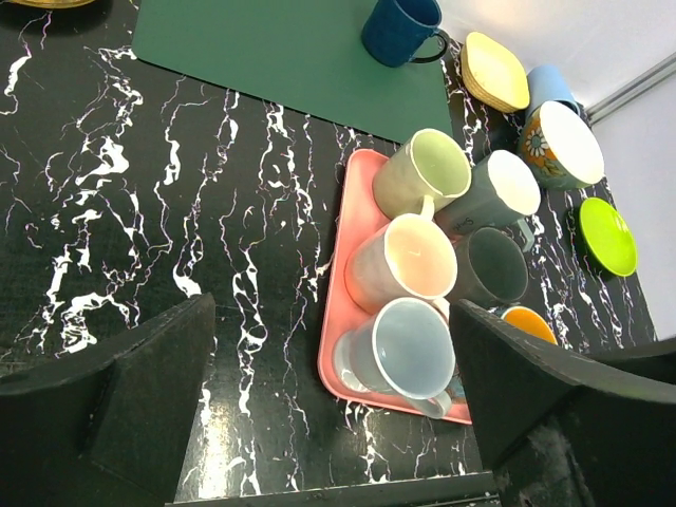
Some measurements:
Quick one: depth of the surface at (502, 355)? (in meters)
Measured from the camera, the surface at (502, 355) is 0.106m away.

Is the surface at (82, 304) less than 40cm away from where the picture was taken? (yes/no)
yes

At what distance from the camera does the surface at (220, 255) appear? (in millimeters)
Along the camera's viewing axis, the surface at (220, 255) is 399mm out.

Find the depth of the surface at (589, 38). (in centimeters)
From the lens, the surface at (589, 38) is about 77.1cm away.

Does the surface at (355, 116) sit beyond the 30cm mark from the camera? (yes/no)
yes

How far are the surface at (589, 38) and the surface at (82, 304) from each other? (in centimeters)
A straight line from the surface at (589, 38) to the surface at (82, 304) would be 93.0cm long.

